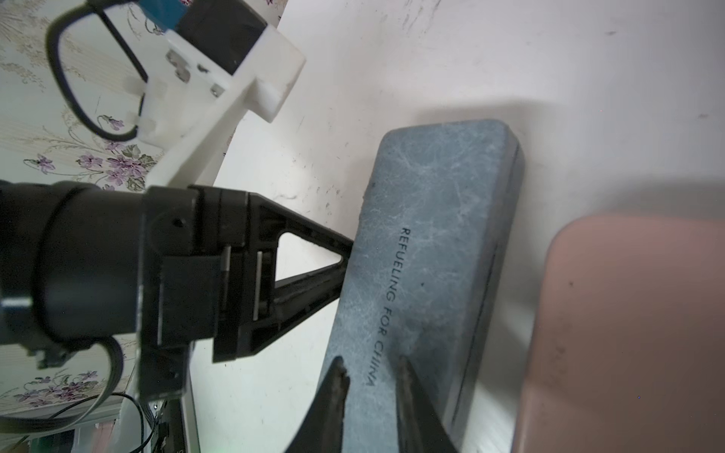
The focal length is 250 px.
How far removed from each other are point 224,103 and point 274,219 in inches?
1.94

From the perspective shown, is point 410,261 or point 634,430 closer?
point 634,430

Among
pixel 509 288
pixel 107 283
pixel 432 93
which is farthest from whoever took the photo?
pixel 432 93

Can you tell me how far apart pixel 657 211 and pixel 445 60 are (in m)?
0.127

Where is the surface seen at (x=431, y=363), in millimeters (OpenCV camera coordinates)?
(26, 49, 96)

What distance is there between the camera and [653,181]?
89 mm

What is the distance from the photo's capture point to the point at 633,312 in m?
0.067

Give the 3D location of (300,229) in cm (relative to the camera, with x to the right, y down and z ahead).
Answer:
(-3.1, 0.2, 12.9)

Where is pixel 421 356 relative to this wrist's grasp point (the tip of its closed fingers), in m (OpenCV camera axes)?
(0.022, -0.003, 0.004)

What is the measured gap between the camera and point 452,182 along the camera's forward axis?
107 mm

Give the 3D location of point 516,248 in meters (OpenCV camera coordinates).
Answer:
(0.069, 0.010, 0.114)

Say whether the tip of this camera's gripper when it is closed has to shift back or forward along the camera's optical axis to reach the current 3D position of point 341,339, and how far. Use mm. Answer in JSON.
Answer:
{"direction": "forward", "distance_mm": 30}

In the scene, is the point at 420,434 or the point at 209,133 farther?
the point at 209,133

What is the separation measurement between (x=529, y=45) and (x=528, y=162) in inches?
2.26

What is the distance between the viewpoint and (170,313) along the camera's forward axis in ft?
0.269

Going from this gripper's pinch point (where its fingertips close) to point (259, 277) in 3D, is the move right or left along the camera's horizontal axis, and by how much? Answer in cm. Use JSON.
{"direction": "left", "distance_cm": 4.4}

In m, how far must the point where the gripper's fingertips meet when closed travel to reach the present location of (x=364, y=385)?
0.023

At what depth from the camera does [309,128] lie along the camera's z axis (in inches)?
9.93

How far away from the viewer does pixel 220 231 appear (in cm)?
9.9

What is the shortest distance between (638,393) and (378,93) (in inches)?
7.70

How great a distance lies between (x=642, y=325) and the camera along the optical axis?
66mm

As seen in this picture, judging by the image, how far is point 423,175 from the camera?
0.385 ft

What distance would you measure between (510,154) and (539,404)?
8.0 cm

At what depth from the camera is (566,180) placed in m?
0.105

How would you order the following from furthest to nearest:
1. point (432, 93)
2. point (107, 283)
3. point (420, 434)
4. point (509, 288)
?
point (432, 93), point (509, 288), point (107, 283), point (420, 434)

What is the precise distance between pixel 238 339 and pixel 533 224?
132mm
